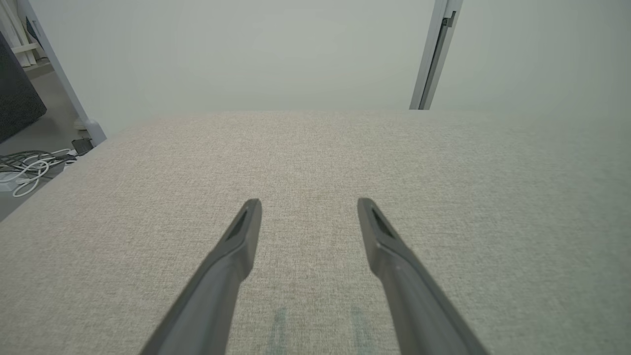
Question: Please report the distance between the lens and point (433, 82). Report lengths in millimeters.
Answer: 679 millimeters.

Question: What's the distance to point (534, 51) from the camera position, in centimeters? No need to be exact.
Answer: About 62 centimeters from the camera.

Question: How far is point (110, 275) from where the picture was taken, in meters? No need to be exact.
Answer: Somewhere near 0.17 meters.

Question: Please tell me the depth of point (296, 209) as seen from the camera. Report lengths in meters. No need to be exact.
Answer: Approximately 0.22 meters.

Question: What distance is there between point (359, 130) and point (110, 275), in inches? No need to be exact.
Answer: Best guess: 12 inches.

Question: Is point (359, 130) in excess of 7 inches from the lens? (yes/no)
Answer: Yes.

